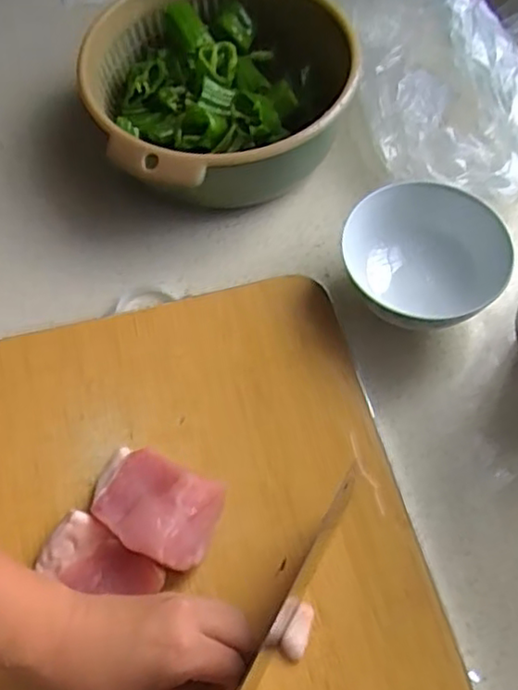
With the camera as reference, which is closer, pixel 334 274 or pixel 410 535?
pixel 410 535

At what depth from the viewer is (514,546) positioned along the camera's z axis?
17.48 inches

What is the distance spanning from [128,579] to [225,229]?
31.2 centimetres

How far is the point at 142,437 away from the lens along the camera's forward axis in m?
0.47

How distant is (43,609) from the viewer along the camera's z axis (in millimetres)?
332

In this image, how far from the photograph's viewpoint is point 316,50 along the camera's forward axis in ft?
2.07

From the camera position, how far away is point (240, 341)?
19.56 inches

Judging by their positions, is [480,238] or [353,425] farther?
[480,238]

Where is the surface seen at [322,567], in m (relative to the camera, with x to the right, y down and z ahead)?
(0.041, 0.146, 0.422)

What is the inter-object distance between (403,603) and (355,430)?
0.12 meters

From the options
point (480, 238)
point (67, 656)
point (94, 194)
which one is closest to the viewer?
point (67, 656)

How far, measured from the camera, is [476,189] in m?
0.54

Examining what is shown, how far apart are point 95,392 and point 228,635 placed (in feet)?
0.69

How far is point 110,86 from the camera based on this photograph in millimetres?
617

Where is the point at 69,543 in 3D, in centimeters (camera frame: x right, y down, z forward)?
(-12.1, 12.7, 41.5)

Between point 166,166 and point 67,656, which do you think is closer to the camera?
point 67,656

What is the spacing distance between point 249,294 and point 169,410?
114 mm

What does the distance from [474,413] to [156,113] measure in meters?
0.39

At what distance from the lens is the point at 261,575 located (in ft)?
1.38

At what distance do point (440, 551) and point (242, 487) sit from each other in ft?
0.47

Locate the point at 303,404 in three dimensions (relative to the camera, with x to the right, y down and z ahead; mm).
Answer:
(33, 44, 479)

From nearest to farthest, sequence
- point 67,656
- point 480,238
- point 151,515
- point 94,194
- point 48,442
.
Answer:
point 67,656
point 151,515
point 48,442
point 480,238
point 94,194

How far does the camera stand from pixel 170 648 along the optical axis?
0.33 meters
